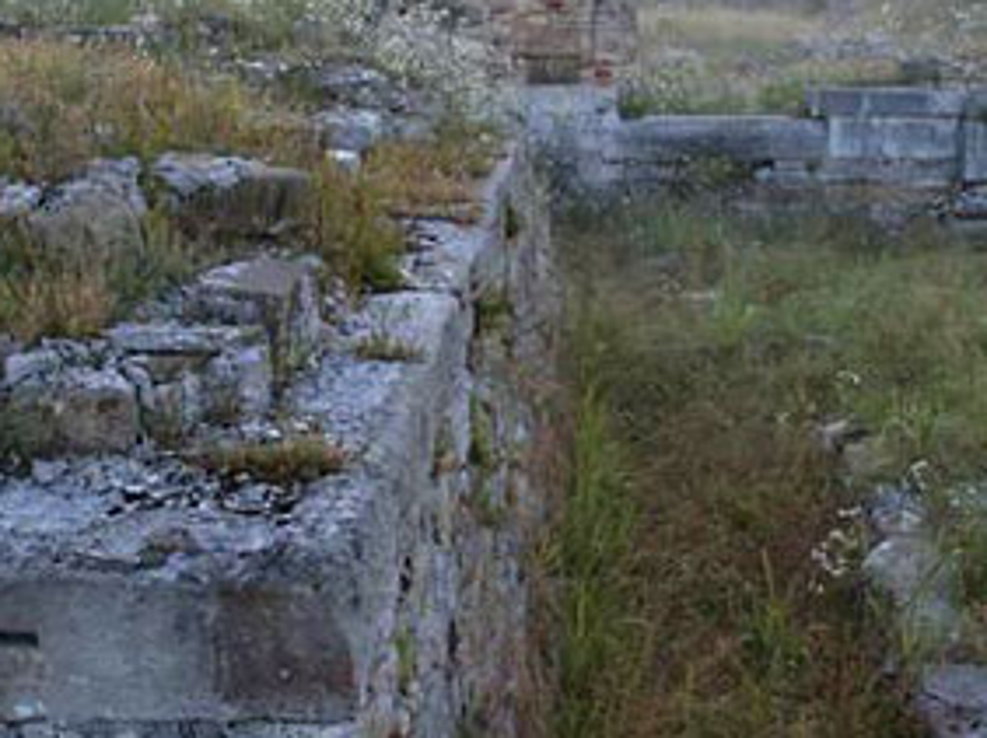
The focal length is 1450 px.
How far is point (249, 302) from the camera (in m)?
2.986
